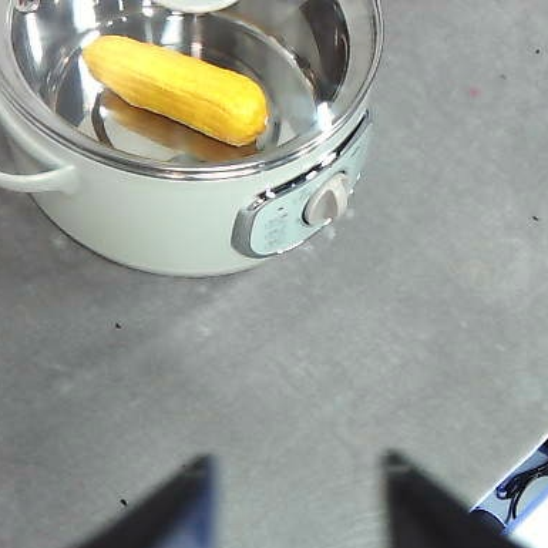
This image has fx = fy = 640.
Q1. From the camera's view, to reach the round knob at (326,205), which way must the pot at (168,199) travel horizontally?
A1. Right.

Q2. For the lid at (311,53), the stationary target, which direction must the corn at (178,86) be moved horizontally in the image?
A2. Right.

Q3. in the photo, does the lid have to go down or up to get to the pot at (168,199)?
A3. Down.

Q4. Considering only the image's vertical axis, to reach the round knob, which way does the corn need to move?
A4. Down.

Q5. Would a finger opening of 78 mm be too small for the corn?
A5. No.

